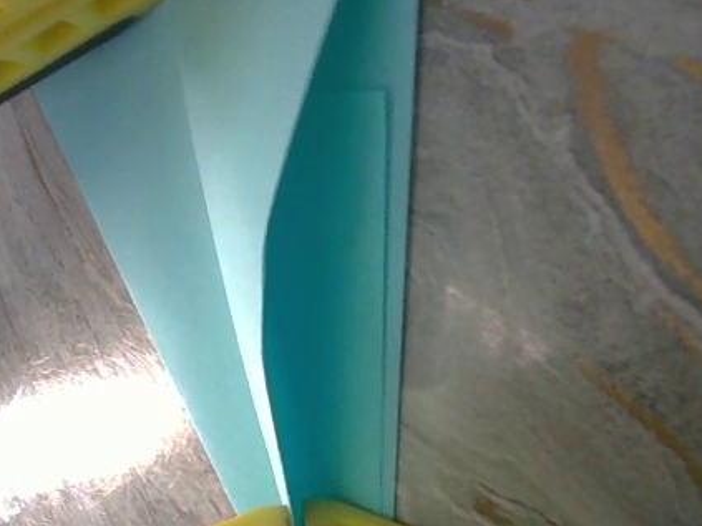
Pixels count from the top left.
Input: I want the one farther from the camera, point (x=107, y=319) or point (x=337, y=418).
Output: point (x=107, y=319)
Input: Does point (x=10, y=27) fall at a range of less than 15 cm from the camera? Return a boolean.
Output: true
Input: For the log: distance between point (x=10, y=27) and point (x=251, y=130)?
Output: around 3.3 cm
